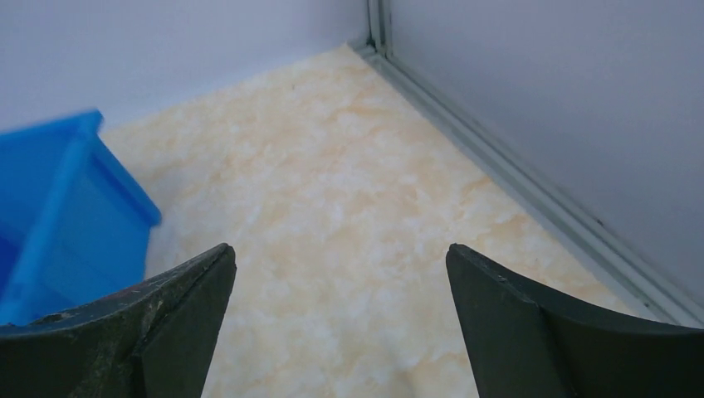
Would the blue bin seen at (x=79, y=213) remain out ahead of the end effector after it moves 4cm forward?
Yep
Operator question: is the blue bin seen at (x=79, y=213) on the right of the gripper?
Nope
